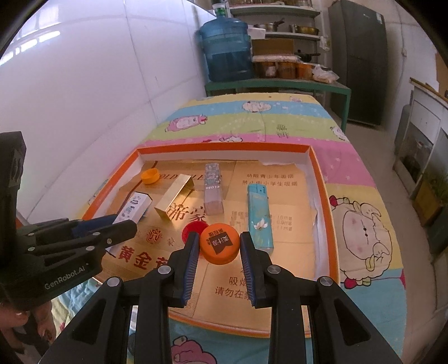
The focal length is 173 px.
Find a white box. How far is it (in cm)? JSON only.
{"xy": [134, 207], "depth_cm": 17.0}
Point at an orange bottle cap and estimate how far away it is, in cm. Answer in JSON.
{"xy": [220, 244], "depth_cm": 11.5}
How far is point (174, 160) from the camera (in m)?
0.293
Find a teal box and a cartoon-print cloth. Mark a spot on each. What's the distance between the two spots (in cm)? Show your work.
Teal box: at (259, 218), depth ≈ 16.9 cm
Cartoon-print cloth: at (280, 120), depth ≈ 36.3 cm
Gap in the image plane ≈ 21.8 cm
Depth gap = 36.3 − 16.9 = 19.4 cm
Total distance = √(gap in the image plane² + depth gap²) = √(21.8² + 19.4²) = 29.2 cm
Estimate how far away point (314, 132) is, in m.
0.310
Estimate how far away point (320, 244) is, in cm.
14.3
